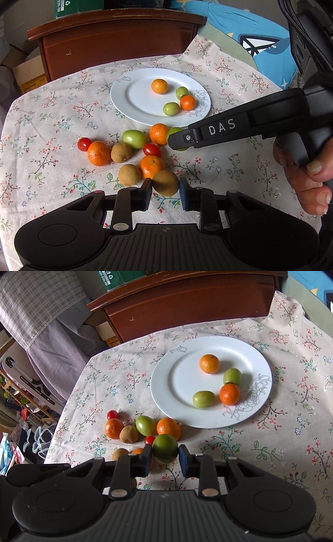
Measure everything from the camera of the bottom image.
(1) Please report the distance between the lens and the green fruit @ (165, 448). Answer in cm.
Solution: It's roughly 13.4cm from the lens.
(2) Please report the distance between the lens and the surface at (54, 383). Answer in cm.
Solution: It's roughly 55.8cm from the lens.
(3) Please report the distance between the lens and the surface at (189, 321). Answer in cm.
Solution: It's roughly 33.6cm from the lens.
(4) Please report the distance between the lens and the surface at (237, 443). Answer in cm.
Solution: It's roughly 17.5cm from the lens.
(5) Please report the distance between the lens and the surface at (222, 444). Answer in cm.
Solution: It's roughly 18.2cm from the lens.
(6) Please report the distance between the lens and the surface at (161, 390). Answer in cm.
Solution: It's roughly 24.9cm from the lens.
